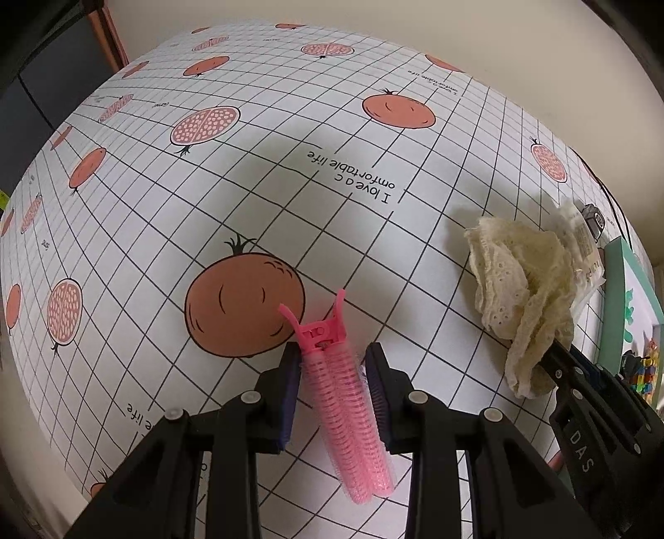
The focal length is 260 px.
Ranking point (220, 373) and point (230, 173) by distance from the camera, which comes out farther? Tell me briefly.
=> Point (230, 173) is further away.
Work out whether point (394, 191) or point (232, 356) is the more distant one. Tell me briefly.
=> The more distant is point (394, 191).
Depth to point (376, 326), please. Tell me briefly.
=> Looks like 12.3 cm.
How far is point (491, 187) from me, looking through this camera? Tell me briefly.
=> About 16.0 cm from the camera.
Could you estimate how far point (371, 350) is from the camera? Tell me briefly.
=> About 10.5 cm.
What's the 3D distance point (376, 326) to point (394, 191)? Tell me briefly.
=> Approximately 8.5 cm.
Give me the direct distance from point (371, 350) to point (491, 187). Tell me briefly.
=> That's roughly 16.0 cm.
